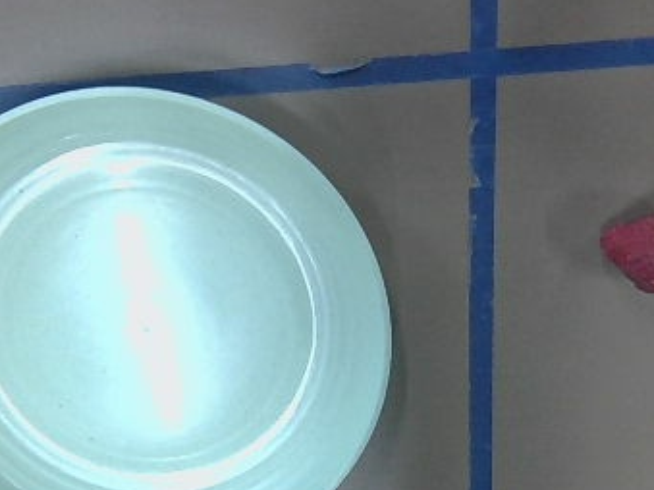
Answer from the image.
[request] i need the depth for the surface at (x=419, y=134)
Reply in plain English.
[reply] The depth of the surface at (x=419, y=134) is 13.7 inches.
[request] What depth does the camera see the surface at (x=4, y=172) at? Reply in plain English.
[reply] The range from the camera to the surface at (x=4, y=172) is 13.1 inches.
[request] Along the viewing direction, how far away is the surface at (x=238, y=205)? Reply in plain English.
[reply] The camera is separated from the surface at (x=238, y=205) by 13.5 inches.
